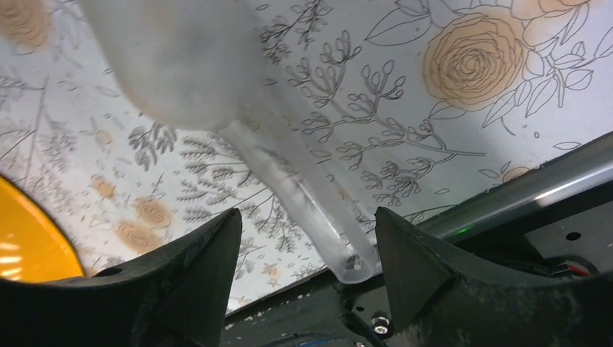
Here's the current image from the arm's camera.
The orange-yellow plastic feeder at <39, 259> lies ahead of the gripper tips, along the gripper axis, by 3.2 cm.
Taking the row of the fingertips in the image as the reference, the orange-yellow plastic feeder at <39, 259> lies below it.
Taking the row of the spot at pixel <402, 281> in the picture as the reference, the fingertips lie above it.
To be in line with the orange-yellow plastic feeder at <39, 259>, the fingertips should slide 22.8 cm left.
